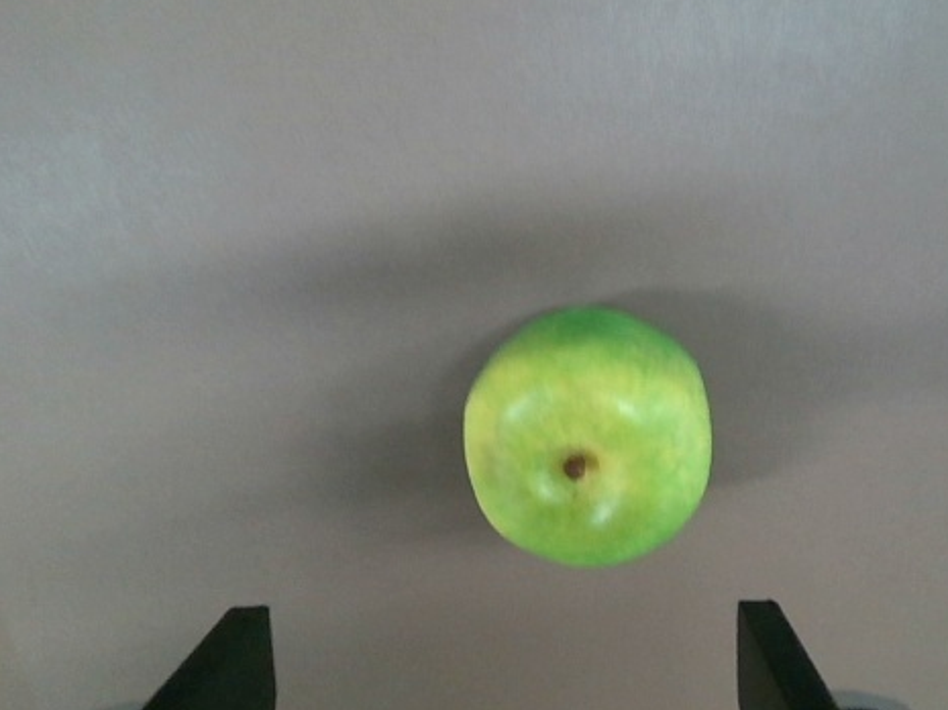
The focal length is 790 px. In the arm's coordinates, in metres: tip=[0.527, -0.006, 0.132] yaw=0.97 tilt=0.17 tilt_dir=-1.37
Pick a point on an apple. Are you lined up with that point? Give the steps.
Apple: pixel (590, 435)
Going straight down, the gripper lands at: (547, 474)
Gap right in the image ≈ 0.013 m
Gap up in the image ≈ 0.014 m
Image right, in the arm's axes = (cos(yaw), sin(yaw)) = (cos(0.97), sin(0.97)) = (0.565, 0.825)
Image up, in the arm's axes = (-sin(yaw), cos(yaw)) = (-0.825, 0.565)
Move = gap right · image right + gap up · image up = 0.013 · (0.565, 0.825) + 0.014 · (-0.825, 0.565) = (-0.004, 0.019) m
New position = tip + move = (0.527, -0.006) + (-0.004, 0.019) = (0.523, 0.013) m
Length of the move = √((-0.004)² + 0.019²) = 0.019 m
Lined up (within 0.02 m)? 0.019 < 0.02, so yes
